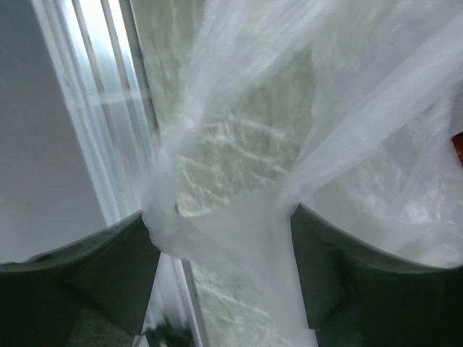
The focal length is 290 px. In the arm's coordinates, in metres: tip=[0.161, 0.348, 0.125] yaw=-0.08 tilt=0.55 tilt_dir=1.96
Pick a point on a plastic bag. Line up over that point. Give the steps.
Plastic bag: pixel (377, 169)
Where the gripper would land: (267, 145)
Gap right in the picture ≈ 0.091 m
Gap up in the picture ≈ -0.013 m
Picture right, in the arm's axes = (cos(yaw), sin(yaw)) = (cos(-0.08), sin(-0.08)) = (0.997, -0.080)
Picture up, in the arm's axes = (-sin(yaw), cos(yaw)) = (0.080, 0.997)
Move = gap right · picture right + gap up · picture up = 0.091 · (0.997, -0.080) + (-0.013) · (0.080, 0.997) = (0.090, -0.020) m
Target = tip + move = (0.161, 0.348) + (0.090, -0.020) = (0.251, 0.328) m
Distance to move = √(0.090² + (-0.020)²) = 0.092 m
Lined up already (within 0.02 m)? 0.092 ≥ 0.02, so no
